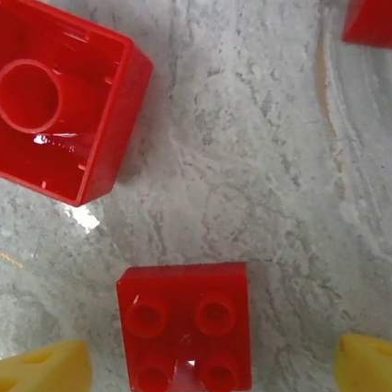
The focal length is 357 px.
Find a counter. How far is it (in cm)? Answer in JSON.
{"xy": [353, 228], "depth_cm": 8.9}
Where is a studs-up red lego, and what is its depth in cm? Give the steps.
Pixel: (184, 328)
Endpoints: (122, 332), (248, 328)
Apparent span = √((248 − 122)² + (332 − 328)²) = 126 px
Real span ≈ 3.1 cm
Depth = focal length × real span / apparent span = 357 × 3.1 / 126 = 8.8 cm
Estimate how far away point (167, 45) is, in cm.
8.2
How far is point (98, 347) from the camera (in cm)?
10.0
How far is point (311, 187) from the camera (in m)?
0.087
